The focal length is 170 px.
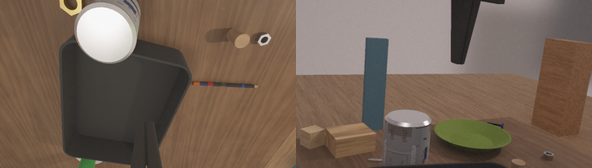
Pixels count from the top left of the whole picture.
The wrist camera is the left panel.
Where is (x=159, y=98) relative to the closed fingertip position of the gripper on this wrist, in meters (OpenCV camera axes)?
(0.028, -0.002, 0.244)

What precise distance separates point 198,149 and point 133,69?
1.051 ft

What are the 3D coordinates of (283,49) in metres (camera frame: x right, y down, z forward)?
(0.255, -0.065, 0.313)

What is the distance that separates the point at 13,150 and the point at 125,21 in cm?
55.6

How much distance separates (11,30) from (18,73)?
0.091 m

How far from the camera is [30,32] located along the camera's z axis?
29.5 centimetres

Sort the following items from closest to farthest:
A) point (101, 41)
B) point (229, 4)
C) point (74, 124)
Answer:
point (101, 41), point (229, 4), point (74, 124)

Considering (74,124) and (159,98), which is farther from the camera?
(74,124)

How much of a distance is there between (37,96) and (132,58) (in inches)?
9.44

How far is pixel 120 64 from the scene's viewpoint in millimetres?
327

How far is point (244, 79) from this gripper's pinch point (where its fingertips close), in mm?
304

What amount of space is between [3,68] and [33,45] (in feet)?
0.302

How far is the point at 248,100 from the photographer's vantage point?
0.382 m

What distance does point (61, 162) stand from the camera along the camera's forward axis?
0.524 metres

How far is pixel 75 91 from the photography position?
0.360 m

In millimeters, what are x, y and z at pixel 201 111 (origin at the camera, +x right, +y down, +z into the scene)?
(130, 65, 402)

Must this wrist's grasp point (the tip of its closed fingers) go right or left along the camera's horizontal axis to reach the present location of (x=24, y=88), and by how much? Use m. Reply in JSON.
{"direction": "left", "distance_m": 0.266}

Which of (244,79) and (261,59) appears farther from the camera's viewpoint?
(244,79)

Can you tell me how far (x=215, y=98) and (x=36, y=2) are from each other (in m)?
0.387

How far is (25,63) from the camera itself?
0.329 m

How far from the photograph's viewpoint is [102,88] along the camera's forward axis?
1.179ft

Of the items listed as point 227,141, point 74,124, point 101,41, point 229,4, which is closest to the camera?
point 101,41

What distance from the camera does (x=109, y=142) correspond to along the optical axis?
17.66 inches

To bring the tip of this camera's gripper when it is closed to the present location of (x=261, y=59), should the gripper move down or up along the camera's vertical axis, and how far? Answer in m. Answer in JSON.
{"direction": "up", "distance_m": 0.082}

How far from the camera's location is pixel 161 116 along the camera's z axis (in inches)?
15.49

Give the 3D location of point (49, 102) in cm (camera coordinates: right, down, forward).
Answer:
(-22.8, 4.3, 38.6)

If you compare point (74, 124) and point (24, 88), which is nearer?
point (24, 88)
